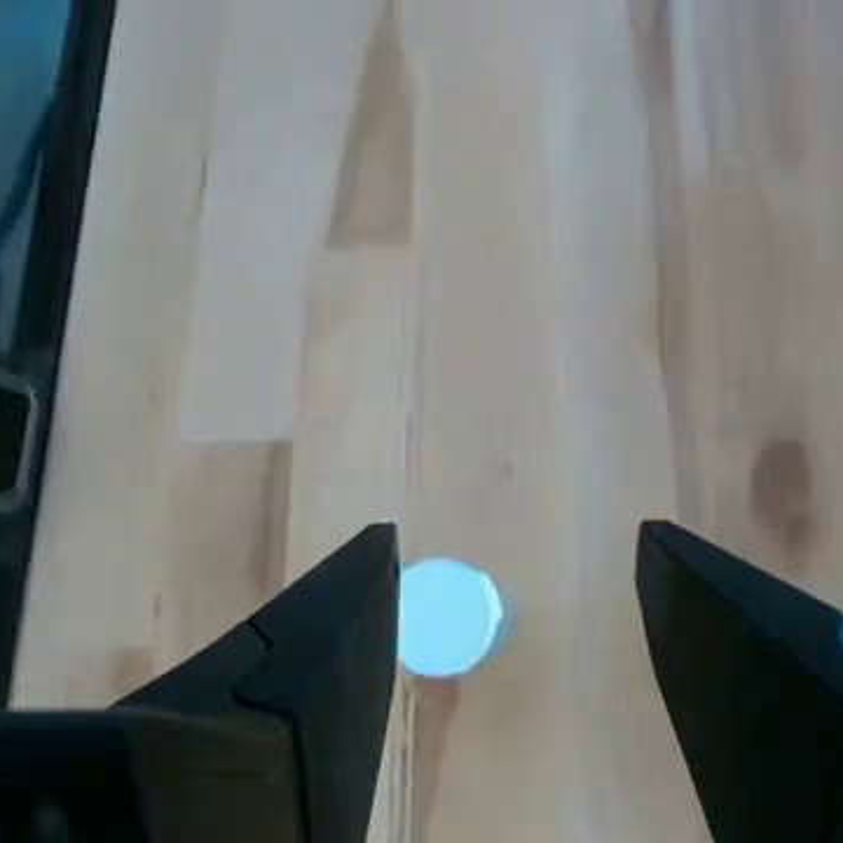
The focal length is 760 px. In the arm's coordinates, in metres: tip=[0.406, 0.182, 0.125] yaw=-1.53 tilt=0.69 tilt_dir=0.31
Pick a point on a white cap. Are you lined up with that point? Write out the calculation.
White cap: at (448, 619)
Going straight down, the gripper lands at: (583, 608)
Offset right in the image ≈ -0.028 m
Offset up in the image ≈ -0.006 m
Image right, in the arm's axes = (cos(yaw), sin(yaw)) = (cos(-1.53), sin(-1.53)) = (0.041, -0.999)
Image up, in the arm's axes = (-sin(yaw), cos(yaw)) = (0.999, 0.041)
Move = offset right × image right + offset up × image up = -0.028 × (0.041, -0.999) + (-0.006) × (0.999, 0.041) = (-0.007, 0.028) m
New position = tip + move = (0.406, 0.182) + (-0.007, 0.028) = (0.399, 0.210) m
Length of the move = √((-0.007)² + 0.028²) = 0.029 m
Lined up (within 0.02 m)? 0.029 ≥ 0.02, so no
